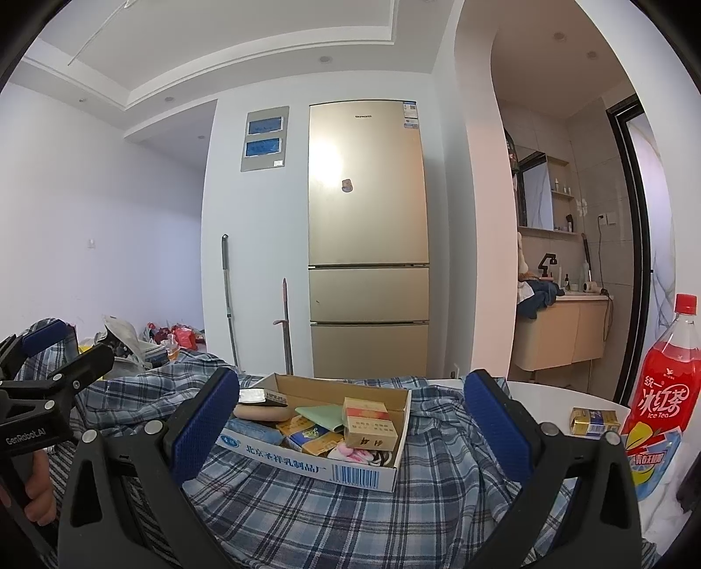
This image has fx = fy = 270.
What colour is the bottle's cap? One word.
Red
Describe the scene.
An open cardboard box full of small packages sits on a blue plaid cloth, with gripper jaws in the foreground. Behind it a tall gold fridge stands against a white wall, and a washroom with a sink is visible through an archway. A large bottle of iced tea and a small gold can are on the right.
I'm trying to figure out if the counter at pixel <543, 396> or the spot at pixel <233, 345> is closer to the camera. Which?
The closer one is the counter at pixel <543, 396>.
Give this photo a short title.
Box of items on plaid cloth
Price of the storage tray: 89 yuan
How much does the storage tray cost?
89 yuan
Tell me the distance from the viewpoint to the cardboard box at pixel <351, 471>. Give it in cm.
Roughly 22.4 centimetres.
